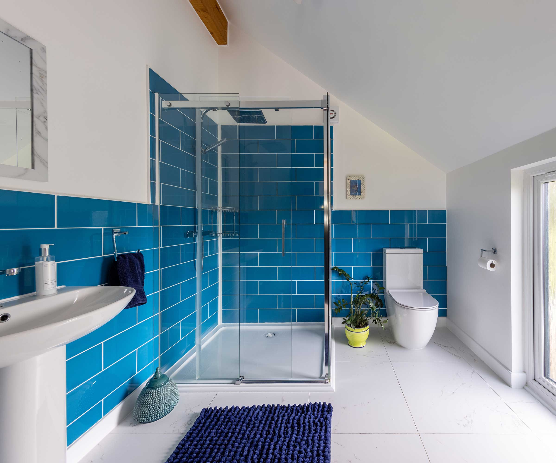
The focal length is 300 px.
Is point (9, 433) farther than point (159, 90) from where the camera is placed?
No

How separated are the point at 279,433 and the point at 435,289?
7.36 ft

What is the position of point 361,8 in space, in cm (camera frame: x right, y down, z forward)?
(45, -120, 162)

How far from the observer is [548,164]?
69.1 inches

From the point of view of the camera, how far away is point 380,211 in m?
3.06

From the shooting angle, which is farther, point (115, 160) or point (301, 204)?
point (301, 204)

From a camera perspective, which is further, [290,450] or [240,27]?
[240,27]

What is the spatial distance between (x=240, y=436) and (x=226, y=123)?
1.81 m

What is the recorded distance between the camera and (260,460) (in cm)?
138

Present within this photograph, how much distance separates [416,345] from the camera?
8.30ft

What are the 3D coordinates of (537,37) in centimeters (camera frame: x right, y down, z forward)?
(100, -75, 116)

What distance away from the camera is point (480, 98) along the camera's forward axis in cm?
166

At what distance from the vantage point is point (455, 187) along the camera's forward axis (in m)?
2.79

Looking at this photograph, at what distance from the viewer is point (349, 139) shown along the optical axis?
3.04 metres

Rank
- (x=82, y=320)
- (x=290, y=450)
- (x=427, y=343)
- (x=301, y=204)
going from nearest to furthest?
(x=82, y=320) < (x=290, y=450) < (x=301, y=204) < (x=427, y=343)

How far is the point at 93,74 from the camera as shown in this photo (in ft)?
4.66

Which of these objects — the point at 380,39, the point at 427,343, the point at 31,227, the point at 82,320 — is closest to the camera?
the point at 82,320

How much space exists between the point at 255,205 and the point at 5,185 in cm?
122

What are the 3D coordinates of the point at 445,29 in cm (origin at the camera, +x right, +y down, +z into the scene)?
(76, -92, 137)

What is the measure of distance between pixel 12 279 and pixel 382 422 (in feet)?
6.10

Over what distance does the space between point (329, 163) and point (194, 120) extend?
97 centimetres

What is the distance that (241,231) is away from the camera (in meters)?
1.98

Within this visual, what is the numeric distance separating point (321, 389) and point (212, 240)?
121 cm
